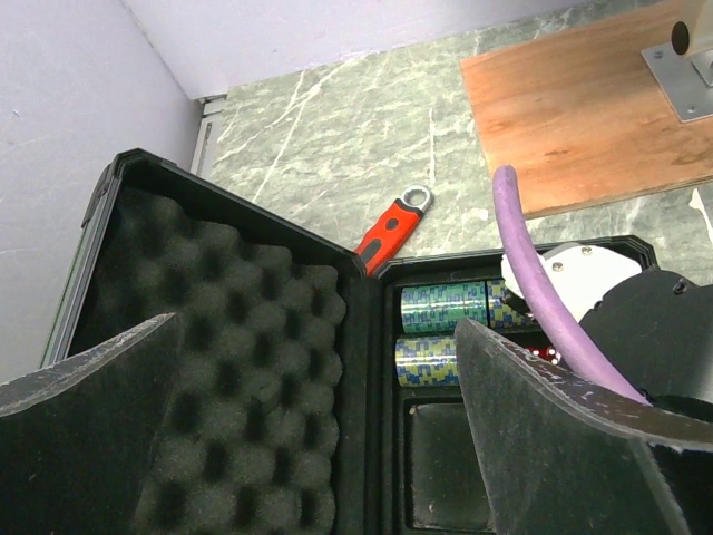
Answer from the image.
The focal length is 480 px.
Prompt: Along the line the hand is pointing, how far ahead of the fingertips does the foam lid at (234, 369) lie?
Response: approximately 7.0 cm

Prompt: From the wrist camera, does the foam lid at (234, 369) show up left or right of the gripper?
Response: left

